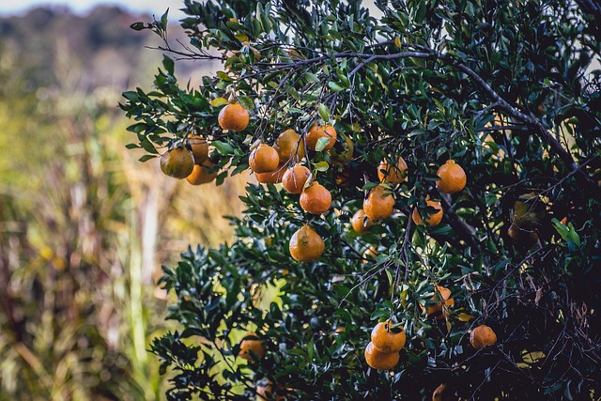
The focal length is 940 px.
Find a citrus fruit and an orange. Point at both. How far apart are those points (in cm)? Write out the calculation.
Citrus fruit: at (306, 245), depth ≈ 196.5 cm
Orange: at (378, 203), depth ≈ 190.6 cm
Gap in the image plane ≈ 17.0 cm
Depth gap = 196.5 − 190.6 = 5.9 cm
Distance = √(gap in the image plane² + depth gap²) = √(17.0² + 5.9²) = 18.0 cm
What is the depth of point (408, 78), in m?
2.04
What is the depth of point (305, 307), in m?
2.42
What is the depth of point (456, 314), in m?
2.00
